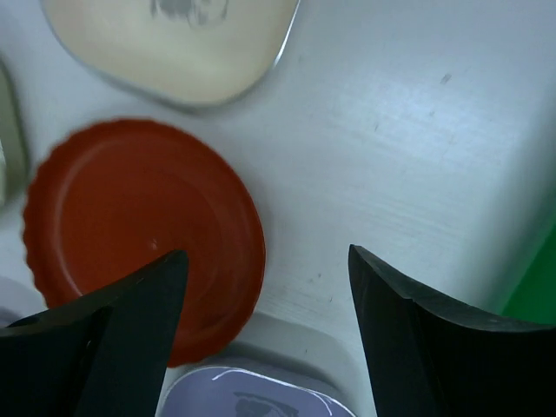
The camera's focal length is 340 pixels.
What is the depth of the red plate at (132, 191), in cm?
23.0
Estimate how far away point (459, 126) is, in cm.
20.1
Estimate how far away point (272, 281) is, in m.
0.237
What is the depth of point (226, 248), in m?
0.235
